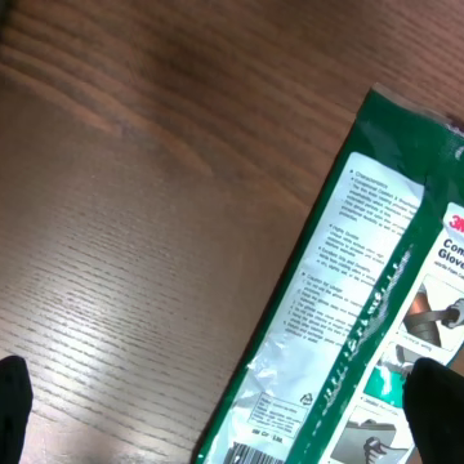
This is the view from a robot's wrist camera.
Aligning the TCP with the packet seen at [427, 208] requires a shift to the right.
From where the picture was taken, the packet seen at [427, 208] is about 25 cm away.
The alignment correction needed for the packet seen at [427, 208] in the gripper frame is 13 cm to the right and 3 cm down.
